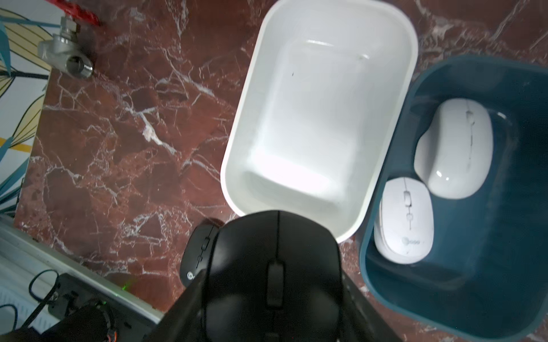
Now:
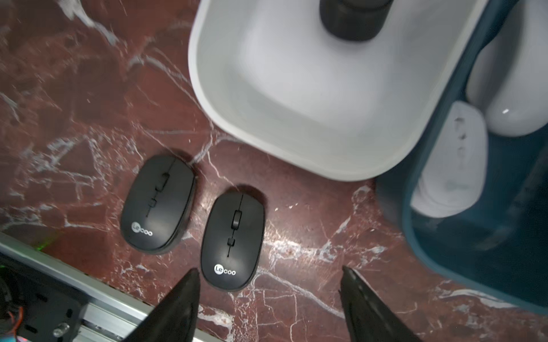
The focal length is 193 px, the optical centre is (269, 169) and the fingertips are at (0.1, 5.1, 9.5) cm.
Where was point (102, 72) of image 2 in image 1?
[166, 171]
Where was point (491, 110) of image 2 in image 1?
[431, 183]
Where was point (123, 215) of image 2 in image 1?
[181, 266]
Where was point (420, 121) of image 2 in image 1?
[363, 206]
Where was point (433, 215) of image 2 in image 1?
[400, 263]
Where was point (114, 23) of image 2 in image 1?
[173, 141]
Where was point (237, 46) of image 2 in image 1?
[247, 152]
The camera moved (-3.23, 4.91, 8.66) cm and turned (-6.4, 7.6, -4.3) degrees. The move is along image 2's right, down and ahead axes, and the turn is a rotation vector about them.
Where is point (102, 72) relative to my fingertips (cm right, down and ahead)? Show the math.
Match in image 1: (166, 171)
Lens distortion: small, but non-square pixels can throw off triangulation
Estimated depth ≈ 19.7 cm
Right of the camera ≈ -17.3 cm
Down from the camera ≈ -9.3 cm
Offset = (right, down, depth) - fingertips = (-17.3, -9.3, 19.7) - (0.1, 5.1, 9.5) = (-17.4, -14.4, 10.2) cm
If I closed now, would that point be between the fingertips? no
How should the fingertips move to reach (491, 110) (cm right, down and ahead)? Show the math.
Match in image 1: (431, 183)
Lens distortion: small
With the camera's turn undone = (431, 183) rotated by (6.4, -7.6, 4.3) degrees = (390, 171)
Parallax in x = 390 - 491 = -101 px
Pixels from centre = 390 - 269 = 121 px
Depth = (focal length · move right - pixels from centre · move ahead) / parallax = (193 · (-3.23) - 121 · 8.66) / (-101) = (-623.39 - 1047.86) / (-101) = -1671.25 / (-101) = 16.5 cm
Right of the camera ≈ 19.1 cm
Down from the camera ≈ -4.7 cm
Offset = (right, down, depth) - fingertips = (19.1, -4.7, 16.5) - (0.1, 5.1, 9.5) = (19.0, -9.8, 7.0) cm
If I closed now, would that point be between the fingertips? no
